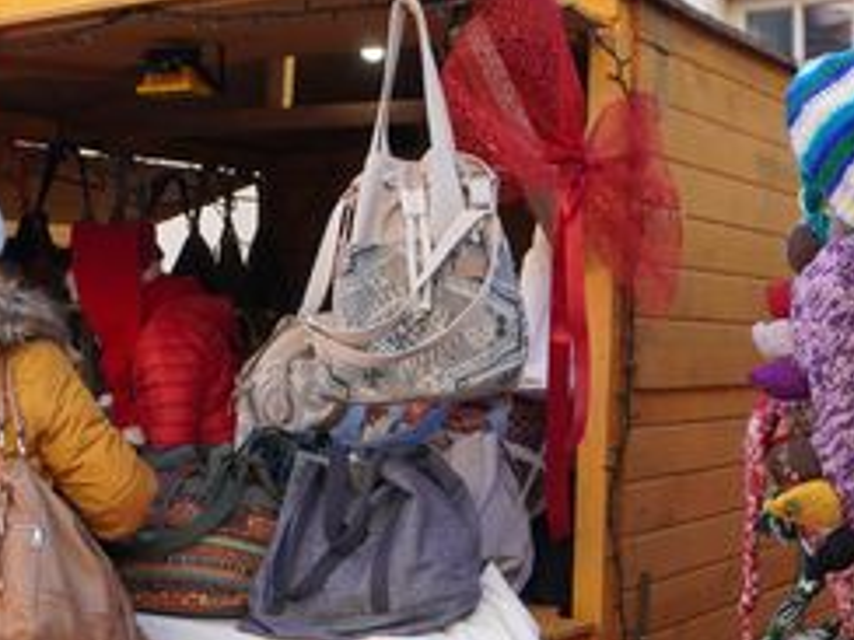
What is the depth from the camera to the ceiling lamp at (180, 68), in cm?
417.6
